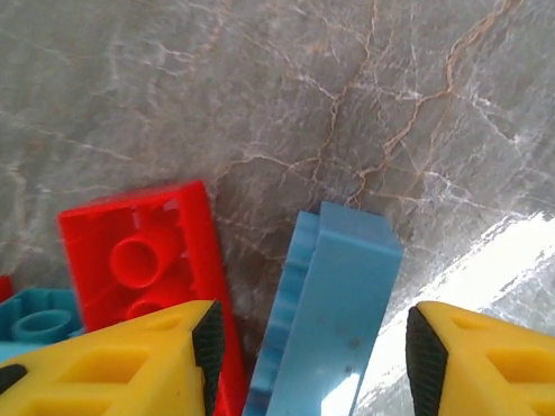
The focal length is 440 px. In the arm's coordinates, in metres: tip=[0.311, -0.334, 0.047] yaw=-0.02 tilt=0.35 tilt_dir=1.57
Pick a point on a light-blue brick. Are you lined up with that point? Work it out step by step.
Light-blue brick: at (331, 303)
Spot straight below the gripper: (315, 311)
Offset right in the picture: about 0.004 m
Offset up in the picture: about 0.002 m
Picture right, in the arm's axes = (cos(yaw), sin(yaw)) = (cos(-0.02), sin(-0.02)) = (1.000, -0.020)
Picture up, in the arm's axes = (-sin(yaw), cos(yaw)) = (0.020, 1.000)
Move = offset right * picture right + offset up * picture up = 0.004 * (1.000, -0.020) + 0.002 * (0.020, 1.000) = (0.004, 0.002) m
New position = tip + move = (0.311, -0.334) + (0.004, 0.002) = (0.315, -0.332) m
Length of the move = sqrt(0.004^2 + 0.002^2) = 0.004 m
Lined up (within 0.02 m)? 0.004 < 0.02, so yes
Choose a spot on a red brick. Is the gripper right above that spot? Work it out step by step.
Red brick: at (152, 263)
Spot straight below the gripper: (315, 311)
Offset right in the picture: about -0.041 m
Offset up in the picture: about 0.006 m
Picture right, in the arm's axes = (cos(yaw), sin(yaw)) = (cos(-0.02), sin(-0.02)) = (1.000, -0.020)
Picture up, in the arm's axes = (-sin(yaw), cos(yaw)) = (0.020, 1.000)
Move = offset right * picture right + offset up * picture up = -0.041 * (1.000, -0.020) + 0.006 * (0.020, 1.000) = (-0.041, 0.007) m
New position = tip + move = (0.311, -0.334) + (-0.041, 0.007) = (0.270, -0.327) m
Length of the move = sqrt((-0.041)^2 + 0.007^2) = 0.042 m
Lined up (within 0.02 m)? 0.042 >= 0.02, so no
